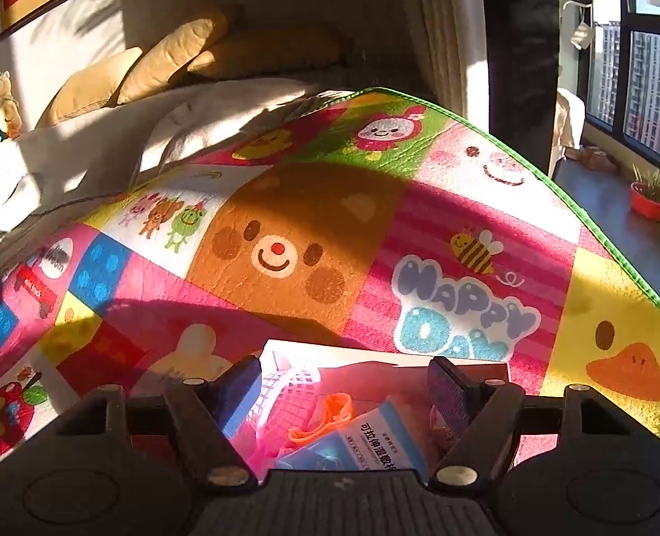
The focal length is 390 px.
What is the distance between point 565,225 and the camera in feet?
1.173

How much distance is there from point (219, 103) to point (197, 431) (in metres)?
0.841

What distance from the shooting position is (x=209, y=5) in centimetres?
93.9

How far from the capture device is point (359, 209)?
398 mm

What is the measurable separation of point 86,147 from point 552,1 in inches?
55.11

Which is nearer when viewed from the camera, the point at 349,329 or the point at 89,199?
the point at 349,329

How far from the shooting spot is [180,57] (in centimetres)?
90.6

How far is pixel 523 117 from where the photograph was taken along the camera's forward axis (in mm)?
811

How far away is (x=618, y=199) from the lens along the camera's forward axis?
1.777 meters

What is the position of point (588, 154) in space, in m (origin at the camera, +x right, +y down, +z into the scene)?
(1.794, -0.800, 2.182)

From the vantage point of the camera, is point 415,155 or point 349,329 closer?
point 349,329

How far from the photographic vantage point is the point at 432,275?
36.2 cm

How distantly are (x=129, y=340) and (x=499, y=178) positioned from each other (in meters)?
0.468

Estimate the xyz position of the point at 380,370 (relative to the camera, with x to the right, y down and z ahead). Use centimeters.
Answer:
(3.9, 8.1, 29.6)

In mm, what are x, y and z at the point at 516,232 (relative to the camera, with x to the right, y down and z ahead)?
(190, -37, 362)

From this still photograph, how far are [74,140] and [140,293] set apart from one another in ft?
3.222

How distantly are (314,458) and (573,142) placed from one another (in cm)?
133.1

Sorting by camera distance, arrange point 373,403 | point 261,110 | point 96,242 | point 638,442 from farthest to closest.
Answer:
1. point 261,110
2. point 96,242
3. point 373,403
4. point 638,442

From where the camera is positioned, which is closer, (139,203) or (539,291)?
(539,291)

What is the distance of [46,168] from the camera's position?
1098mm

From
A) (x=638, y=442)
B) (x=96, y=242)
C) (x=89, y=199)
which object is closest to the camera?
(x=638, y=442)

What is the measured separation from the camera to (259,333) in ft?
1.259

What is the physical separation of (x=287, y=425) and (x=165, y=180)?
0.442 metres
